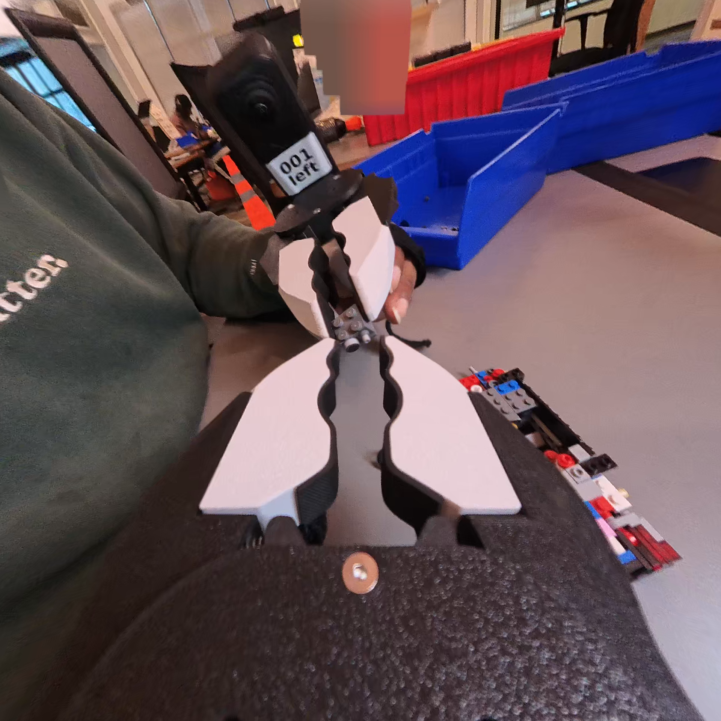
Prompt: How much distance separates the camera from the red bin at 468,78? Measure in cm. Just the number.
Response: 62.9

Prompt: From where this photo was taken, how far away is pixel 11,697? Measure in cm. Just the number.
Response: 15.7

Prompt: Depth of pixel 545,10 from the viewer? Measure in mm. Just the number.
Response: 3776

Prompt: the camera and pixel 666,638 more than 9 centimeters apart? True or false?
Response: true

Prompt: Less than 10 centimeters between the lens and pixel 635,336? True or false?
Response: false

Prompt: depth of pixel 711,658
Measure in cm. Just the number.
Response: 12.1

